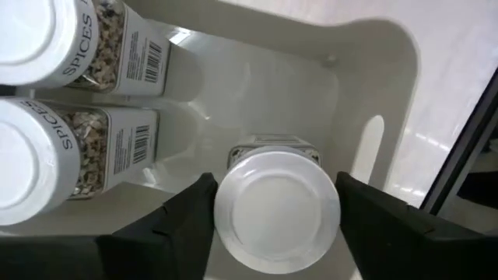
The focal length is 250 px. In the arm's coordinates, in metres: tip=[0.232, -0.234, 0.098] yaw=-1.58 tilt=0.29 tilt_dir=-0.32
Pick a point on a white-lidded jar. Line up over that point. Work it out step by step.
White-lidded jar: pixel (277, 208)
Where the gripper would land: (274, 186)
Offset right in the image ≈ -0.003 m
Offset up in the image ≈ -0.002 m
Image right, in the arm's axes = (cos(yaw), sin(yaw)) = (cos(-1.58), sin(-1.58)) = (-0.009, -1.000)
Image up, in the arm's axes = (-sin(yaw), cos(yaw)) = (1.000, -0.009)
Move = offset right × image right + offset up × image up = -0.003 × (-0.009, -1.000) + (-0.002) × (1.000, -0.009) = (-0.002, 0.003) m
Goal = tip + move = (0.232, -0.234) + (-0.002, 0.003) = (0.230, -0.231) m
Length of the move = √((-0.002)² + 0.003²) = 0.004 m
Lined up before the move (within 0.02 m)? 0.004 < 0.02, so yes
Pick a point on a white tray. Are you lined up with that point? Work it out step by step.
White tray: pixel (373, 85)
Where the gripper would land: (274, 186)
Offset right in the image ≈ 0.064 m
Offset up in the image ≈ 0.049 m
Image right, in the arm's axes = (cos(yaw), sin(yaw)) = (cos(-1.58), sin(-1.58)) = (-0.009, -1.000)
Image up, in the arm's axes = (-sin(yaw), cos(yaw)) = (1.000, -0.009)
Move = offset right × image right + offset up × image up = 0.064 × (-0.009, -1.000) + 0.049 × (1.000, -0.009) = (0.048, -0.064) m
Goal = tip + move = (0.232, -0.234) + (0.048, -0.064) = (0.280, -0.298) m
Length of the move = √(0.048² + (-0.064)²) = 0.080 m
Lined up (within 0.02 m)? 0.080 ≥ 0.02, so no
